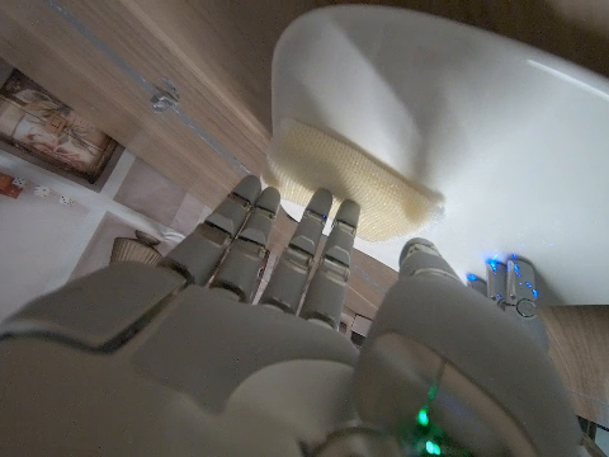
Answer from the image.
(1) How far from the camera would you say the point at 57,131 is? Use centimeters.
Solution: approx. 40.3 centimeters
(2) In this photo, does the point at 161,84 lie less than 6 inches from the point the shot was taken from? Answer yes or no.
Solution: no
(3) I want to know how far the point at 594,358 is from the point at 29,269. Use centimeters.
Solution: approx. 68.4 centimeters
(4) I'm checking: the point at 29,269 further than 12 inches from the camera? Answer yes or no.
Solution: yes
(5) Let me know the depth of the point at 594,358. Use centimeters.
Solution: approx. 27.3 centimeters
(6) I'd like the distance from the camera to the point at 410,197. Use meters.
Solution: approx. 0.141 meters
